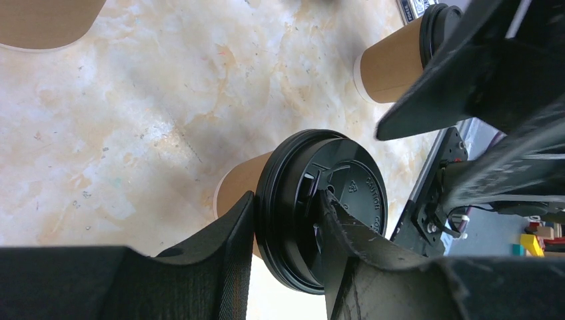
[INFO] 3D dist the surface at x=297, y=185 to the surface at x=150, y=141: 114 millimeters
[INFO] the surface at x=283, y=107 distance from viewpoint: 263 millimeters
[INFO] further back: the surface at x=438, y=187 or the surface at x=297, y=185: The surface at x=438, y=187
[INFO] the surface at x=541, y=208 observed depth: 328 millimeters
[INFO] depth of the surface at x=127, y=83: 184 millimeters
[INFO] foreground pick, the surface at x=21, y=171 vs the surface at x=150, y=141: The surface at x=21, y=171
